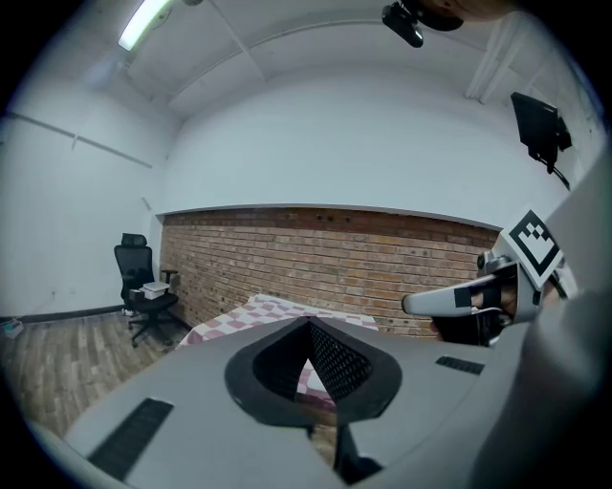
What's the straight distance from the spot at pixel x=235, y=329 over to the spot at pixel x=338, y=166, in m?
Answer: 1.054m
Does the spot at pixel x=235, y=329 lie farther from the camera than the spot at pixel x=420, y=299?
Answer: Yes
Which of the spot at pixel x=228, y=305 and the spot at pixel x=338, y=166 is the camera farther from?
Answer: The spot at pixel x=228, y=305
